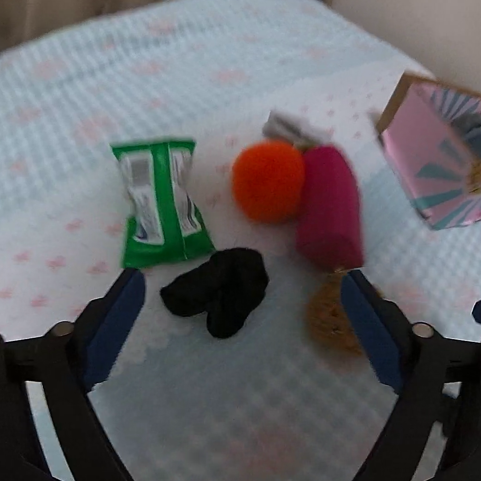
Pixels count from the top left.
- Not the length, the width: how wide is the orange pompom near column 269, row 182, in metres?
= 0.061
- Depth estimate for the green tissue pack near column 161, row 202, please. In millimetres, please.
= 209
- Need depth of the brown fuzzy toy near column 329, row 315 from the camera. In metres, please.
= 0.183
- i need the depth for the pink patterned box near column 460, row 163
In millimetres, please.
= 223
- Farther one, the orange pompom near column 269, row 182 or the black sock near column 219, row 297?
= orange pompom
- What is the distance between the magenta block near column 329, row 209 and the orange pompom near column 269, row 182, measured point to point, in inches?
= 2.2
